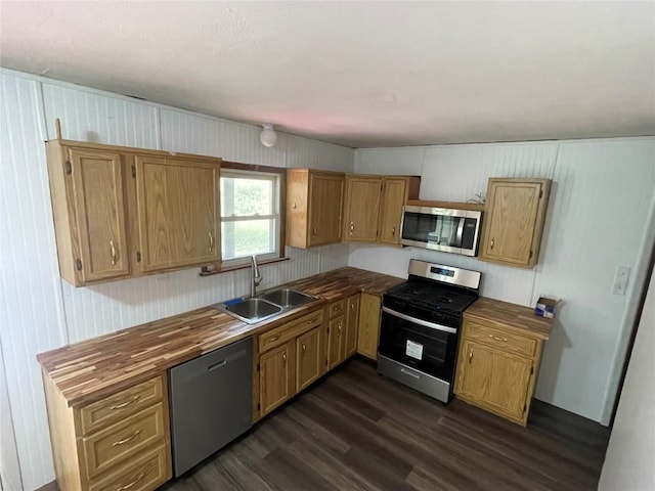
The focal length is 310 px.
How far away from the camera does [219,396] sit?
2.13 m

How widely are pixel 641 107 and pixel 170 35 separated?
2.32 metres

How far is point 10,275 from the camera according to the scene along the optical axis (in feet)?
5.59

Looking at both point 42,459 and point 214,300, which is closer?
point 42,459

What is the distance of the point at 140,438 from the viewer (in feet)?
5.88

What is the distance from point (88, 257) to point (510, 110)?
8.40 feet

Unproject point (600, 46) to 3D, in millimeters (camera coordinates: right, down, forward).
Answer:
(905, -660, 1036)

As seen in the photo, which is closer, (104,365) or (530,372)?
(104,365)

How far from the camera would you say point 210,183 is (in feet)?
7.18

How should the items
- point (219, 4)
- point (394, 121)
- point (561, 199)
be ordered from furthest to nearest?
1. point (561, 199)
2. point (394, 121)
3. point (219, 4)

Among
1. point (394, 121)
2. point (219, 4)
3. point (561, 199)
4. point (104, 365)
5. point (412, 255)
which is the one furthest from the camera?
point (412, 255)

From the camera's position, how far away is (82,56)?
1.36 meters

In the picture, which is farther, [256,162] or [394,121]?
[256,162]

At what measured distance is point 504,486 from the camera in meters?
2.12

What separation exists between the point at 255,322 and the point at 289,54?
180cm

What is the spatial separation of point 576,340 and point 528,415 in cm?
79

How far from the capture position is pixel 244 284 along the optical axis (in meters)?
2.90

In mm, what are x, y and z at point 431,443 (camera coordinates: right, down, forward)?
(818, 1559, 2459)

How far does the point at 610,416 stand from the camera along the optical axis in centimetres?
269

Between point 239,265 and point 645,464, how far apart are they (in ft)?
8.99

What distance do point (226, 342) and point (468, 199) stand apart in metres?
2.67

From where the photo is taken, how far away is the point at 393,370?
3.17m

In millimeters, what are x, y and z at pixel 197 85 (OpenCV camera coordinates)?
(-704, -865, 1687)
